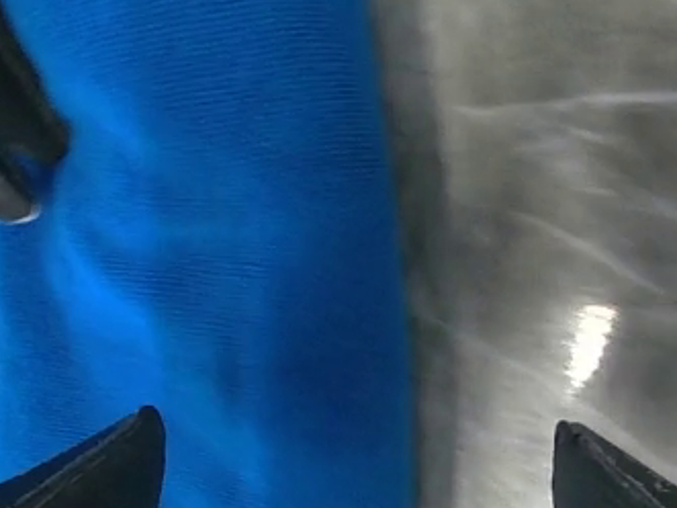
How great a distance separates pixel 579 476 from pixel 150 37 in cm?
11.2

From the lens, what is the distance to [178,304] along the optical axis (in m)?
0.159

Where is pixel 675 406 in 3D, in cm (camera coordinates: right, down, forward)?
(6.8, 3.1, 15.5)

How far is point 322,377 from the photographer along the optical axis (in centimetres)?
15.2

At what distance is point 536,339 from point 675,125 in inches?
1.99

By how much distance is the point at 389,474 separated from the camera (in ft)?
0.513

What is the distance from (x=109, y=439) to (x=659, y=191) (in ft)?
0.359

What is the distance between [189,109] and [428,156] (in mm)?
51

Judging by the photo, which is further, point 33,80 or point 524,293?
point 33,80

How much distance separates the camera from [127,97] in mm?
163

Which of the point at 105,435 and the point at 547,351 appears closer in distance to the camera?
the point at 105,435

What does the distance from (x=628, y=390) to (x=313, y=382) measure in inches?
2.55

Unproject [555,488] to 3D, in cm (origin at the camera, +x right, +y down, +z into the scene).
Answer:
(4.0, 4.3, 14.3)

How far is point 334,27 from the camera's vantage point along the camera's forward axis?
0.157 meters

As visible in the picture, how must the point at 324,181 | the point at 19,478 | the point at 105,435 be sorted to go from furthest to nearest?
the point at 324,181 > the point at 105,435 > the point at 19,478

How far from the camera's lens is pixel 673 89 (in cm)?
14.9

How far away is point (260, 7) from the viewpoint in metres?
0.155

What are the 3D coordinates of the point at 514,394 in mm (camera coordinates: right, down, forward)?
(39, 31, 172)

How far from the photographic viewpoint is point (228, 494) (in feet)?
0.528

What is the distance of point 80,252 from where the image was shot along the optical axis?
17.6cm

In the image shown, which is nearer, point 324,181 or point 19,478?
point 19,478

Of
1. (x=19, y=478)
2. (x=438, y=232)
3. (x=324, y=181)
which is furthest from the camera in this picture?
(x=438, y=232)
